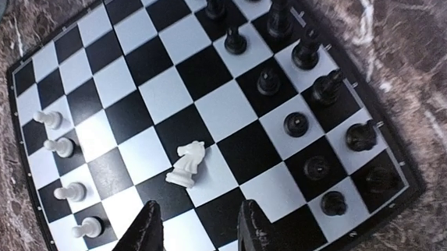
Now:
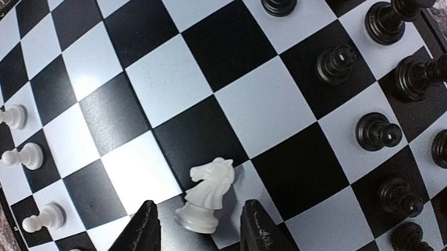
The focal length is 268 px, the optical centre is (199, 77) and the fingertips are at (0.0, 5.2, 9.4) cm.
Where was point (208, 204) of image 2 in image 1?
[187, 168]
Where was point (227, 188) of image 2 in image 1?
[200, 160]
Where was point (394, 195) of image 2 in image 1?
[315, 167]
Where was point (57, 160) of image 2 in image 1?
[84, 150]
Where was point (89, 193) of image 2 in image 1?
[106, 172]
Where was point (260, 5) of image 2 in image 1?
[224, 48]
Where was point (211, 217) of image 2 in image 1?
[190, 178]
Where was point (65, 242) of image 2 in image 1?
[82, 213]
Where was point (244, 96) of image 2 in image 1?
[212, 103]
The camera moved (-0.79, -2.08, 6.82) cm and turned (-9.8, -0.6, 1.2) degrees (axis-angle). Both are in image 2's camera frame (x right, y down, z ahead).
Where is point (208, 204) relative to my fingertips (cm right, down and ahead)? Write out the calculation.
Same point in image 1: (187, 168)
Lens distortion: large, but it mostly cancels out here
Without the rotation = (187, 168) rotated by (9.8, 0.6, -1.2) degrees = (192, 119)
Disparity in y = 119 - 204 = -85 px
Pixels from centre = 119 - 77 = 42 px
Depth = (focal length * move down - pixels from centre * move ahead) / disparity = (268 * (-2.08) - 42 * 6.82) / (-85) = (-557.44 - 286.44) / (-85) = -843.88 / (-85) = 9.9 cm
Right of the camera ≈ 0.3 cm
Down from the camera ≈ 5.1 cm
From the fingertips = (right, down, depth) - fingertips = (0.3, 5.1, 9.9) - (0.0, 5.2, 9.4) = (0.3, -0.1, 0.5) cm
Between the fingers? maybe
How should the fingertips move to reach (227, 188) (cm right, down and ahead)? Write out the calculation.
Same point in image 1: (200, 160)
Lens distortion: small
Without the rotation = (200, 160) rotated by (9.8, 0.6, -1.2) degrees = (204, 112)
Disparity in y = 112 - 188 = -76 px
Pixels from centre = 112 - 77 = 35 px
Depth = (focal length * move down - pixels from centre * move ahead) / disparity = (268 * (-2.08) - 35 * 6.82) / (-76) = (-557.44 - 238.7) / (-76) = -796.14 / (-76) = 10.5 cm
Right of the camera ≈ 1.2 cm
Down from the camera ≈ 4.6 cm
From the fingertips = (right, down, depth) - fingertips = (1.2, 4.6, 10.5) - (0.0, 5.2, 9.4) = (1.2, -0.6, 1.1) cm
Between the fingers? maybe
